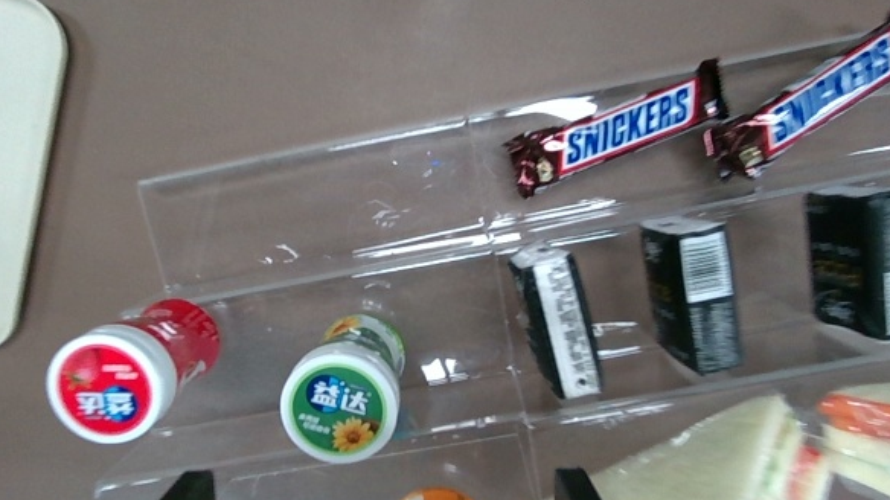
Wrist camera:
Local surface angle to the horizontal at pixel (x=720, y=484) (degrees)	78 degrees
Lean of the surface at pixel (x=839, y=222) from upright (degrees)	3 degrees
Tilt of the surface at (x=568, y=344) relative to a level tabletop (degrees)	3 degrees
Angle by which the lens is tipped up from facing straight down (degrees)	6 degrees
